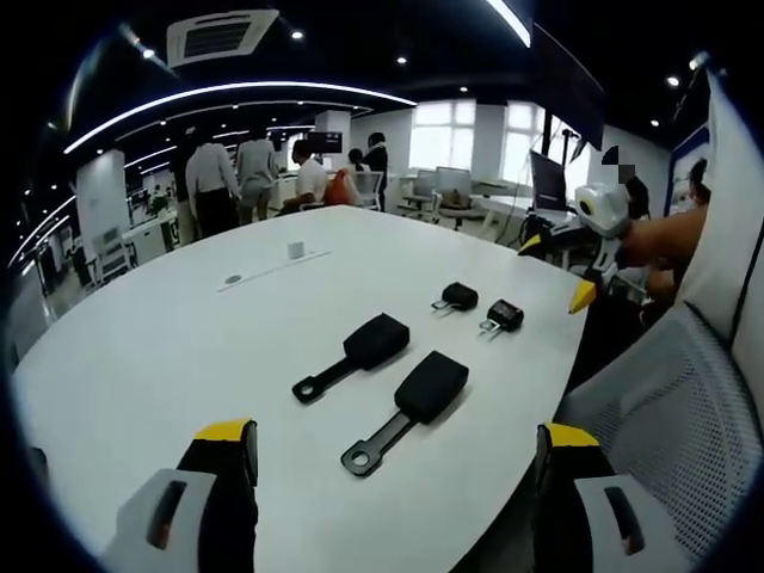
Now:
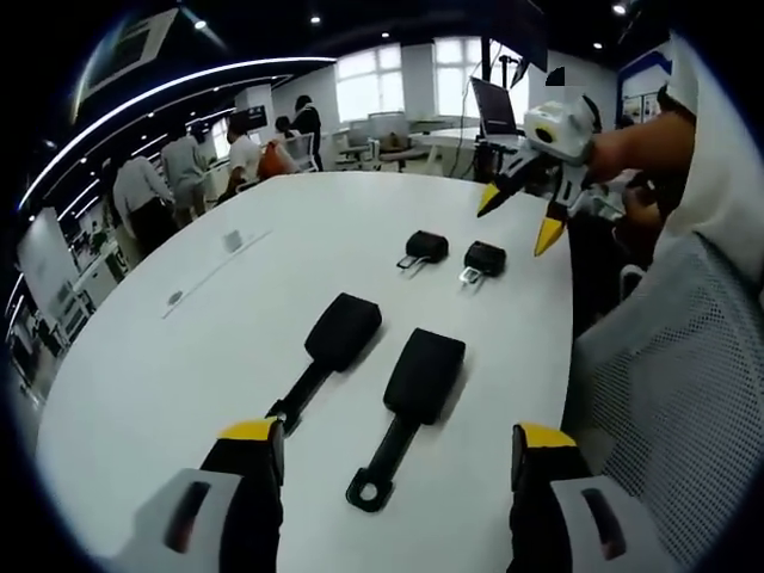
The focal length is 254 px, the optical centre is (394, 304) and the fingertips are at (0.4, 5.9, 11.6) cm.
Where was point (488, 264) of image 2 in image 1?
[507, 320]
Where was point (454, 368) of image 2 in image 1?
[457, 386]
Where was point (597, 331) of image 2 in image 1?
[587, 386]
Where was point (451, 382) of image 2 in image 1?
[452, 397]
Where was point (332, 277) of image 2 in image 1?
[374, 300]
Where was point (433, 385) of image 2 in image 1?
[437, 391]
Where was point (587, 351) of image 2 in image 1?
[574, 405]
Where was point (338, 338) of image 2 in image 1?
[371, 345]
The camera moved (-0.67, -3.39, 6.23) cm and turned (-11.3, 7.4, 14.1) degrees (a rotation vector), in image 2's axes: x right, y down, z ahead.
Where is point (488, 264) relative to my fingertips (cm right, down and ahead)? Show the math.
Match in image 1: (507, 320)
Lens distortion: too large to triangulate
Depth ≈ 31.1 cm
Right of the camera ≈ 12.2 cm
Down from the camera ≈ -5.3 cm
From the fingertips = (right, down, depth) − fingertips = (12.2, -5.3, 31.1) − (0.4, 5.9, 11.6) = (11.8, -11.2, 19.5) cm
Is that point where the fingertips would close? no
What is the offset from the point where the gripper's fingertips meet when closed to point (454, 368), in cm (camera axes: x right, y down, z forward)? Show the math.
Match in image 1: (457, 386)
Lens distortion: small
Without the rotation = (457, 386) rotated by (11.3, -7.4, -14.1) degrees = (433, 320)
Shift in y = 320 − 368 = -48 px
Pixels from centre = 320 − 304 = 16 px
Depth = (focal length × move down − pixels from centre × move ahead) / shift = (254 × (-3.39) − 16 × 6.23) / (-48) = (-861.06 − 99.68) / (-48) = -960.74 / (-48) = 20.0 cm
Right of the camera ≈ 4.9 cm
Down from the camera ≈ 5.2 cm
From the fingertips = (right, down, depth) − fingertips = (4.9, 5.2, 20.0) − (0.4, 5.9, 11.6) = (4.5, -0.7, 8.4) cm
Is that point where the fingertips would close? no
